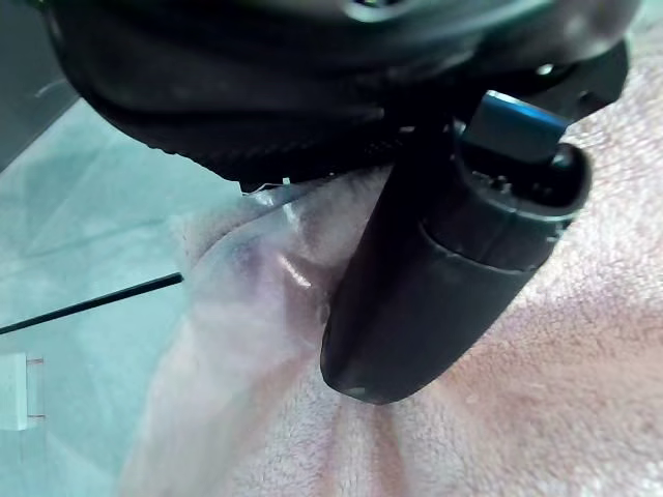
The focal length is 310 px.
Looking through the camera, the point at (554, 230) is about 5.4 cm away.
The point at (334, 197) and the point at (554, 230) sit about 5.8 cm from each other.
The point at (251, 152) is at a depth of 7.4 cm.
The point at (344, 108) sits 5.7 cm from the camera.
